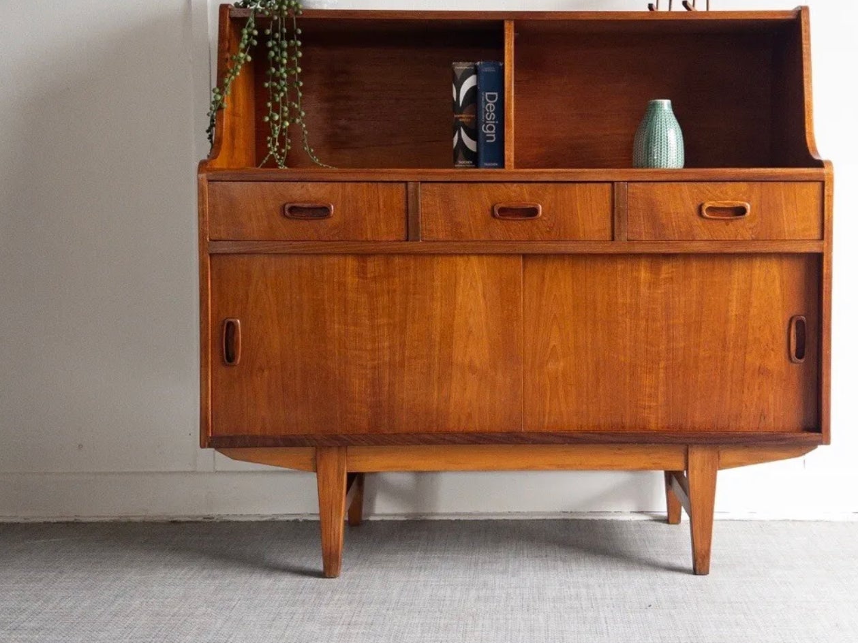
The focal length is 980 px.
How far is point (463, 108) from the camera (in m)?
2.318
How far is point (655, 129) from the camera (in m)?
2.242
